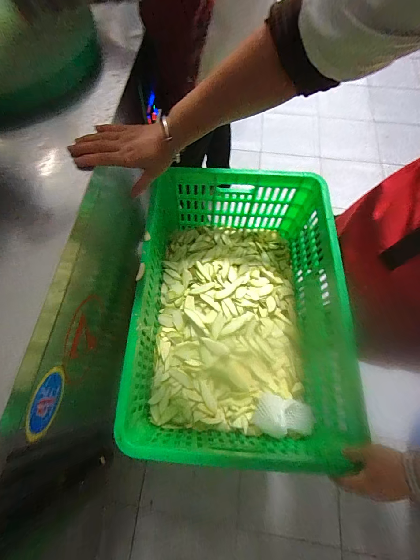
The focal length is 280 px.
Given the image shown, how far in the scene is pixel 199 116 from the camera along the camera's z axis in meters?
0.372

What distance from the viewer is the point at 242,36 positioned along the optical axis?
21.26 inches

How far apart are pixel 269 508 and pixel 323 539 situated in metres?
0.161

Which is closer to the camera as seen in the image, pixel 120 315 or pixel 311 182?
pixel 311 182

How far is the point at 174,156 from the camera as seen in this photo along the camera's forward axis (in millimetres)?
418

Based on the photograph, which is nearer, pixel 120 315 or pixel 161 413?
pixel 161 413

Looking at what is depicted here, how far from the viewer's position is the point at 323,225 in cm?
66.6

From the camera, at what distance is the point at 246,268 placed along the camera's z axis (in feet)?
2.651

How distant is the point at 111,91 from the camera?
0.464 meters

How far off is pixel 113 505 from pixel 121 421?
0.633 metres

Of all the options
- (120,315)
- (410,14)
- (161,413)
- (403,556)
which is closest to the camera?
(410,14)

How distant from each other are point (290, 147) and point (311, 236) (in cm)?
93.2

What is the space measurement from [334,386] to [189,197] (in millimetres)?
541

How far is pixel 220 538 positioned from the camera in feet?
3.034

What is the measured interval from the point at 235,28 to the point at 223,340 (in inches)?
26.14

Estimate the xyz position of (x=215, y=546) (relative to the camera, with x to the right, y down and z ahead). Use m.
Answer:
(0.011, 0.780, 0.915)

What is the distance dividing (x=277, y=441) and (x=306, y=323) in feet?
0.852

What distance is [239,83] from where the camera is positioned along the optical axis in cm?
34.4

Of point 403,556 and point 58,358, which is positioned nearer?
point 58,358

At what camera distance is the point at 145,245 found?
594mm

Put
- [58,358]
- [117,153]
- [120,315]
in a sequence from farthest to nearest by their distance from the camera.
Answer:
1. [120,315]
2. [58,358]
3. [117,153]

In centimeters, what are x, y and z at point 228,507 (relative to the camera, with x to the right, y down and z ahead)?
(5.2, 70.5, 96.5)

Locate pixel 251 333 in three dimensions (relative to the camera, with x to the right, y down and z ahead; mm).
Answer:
(100, 128, 729)
